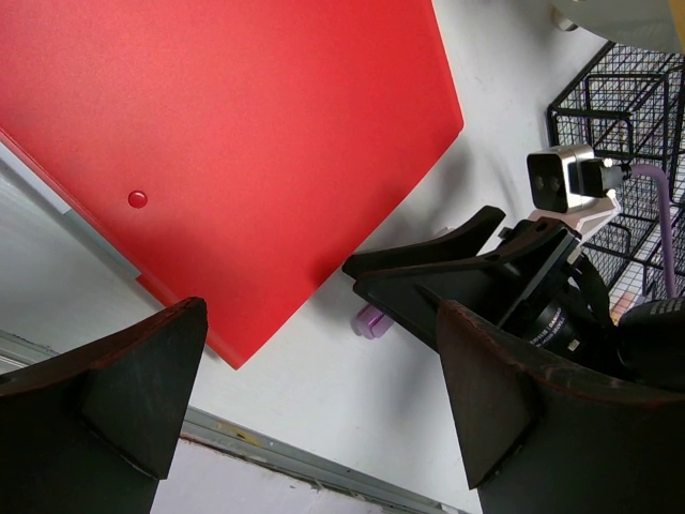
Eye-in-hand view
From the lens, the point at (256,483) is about 315 mm away.
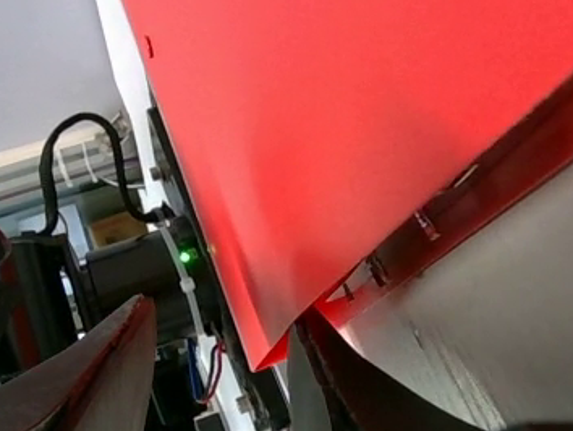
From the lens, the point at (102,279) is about 321 mm away.
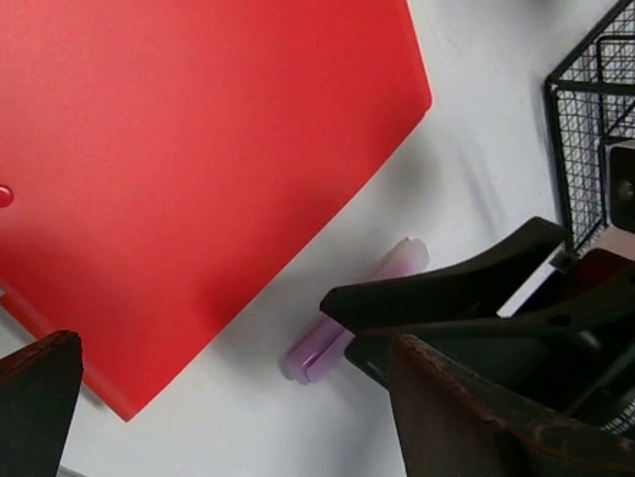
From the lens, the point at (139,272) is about 227 mm away.
